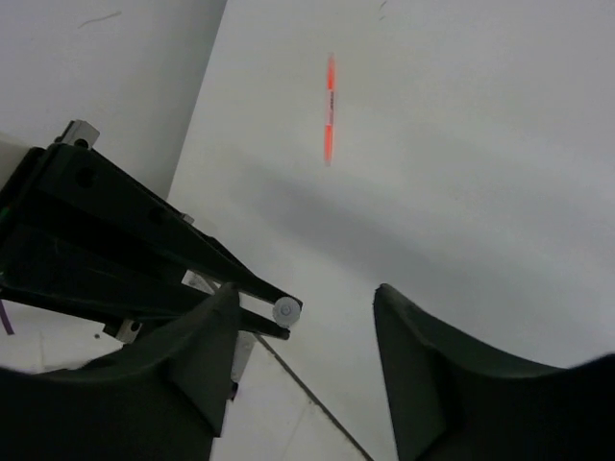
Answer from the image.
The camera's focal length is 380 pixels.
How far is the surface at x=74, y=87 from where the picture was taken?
65.1 centimetres

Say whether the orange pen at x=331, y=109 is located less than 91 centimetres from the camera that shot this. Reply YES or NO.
YES

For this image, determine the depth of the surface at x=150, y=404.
6.3 centimetres

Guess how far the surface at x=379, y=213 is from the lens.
44.8 centimetres

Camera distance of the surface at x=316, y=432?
49.3 centimetres

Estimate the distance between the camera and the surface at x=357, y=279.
46.3 centimetres

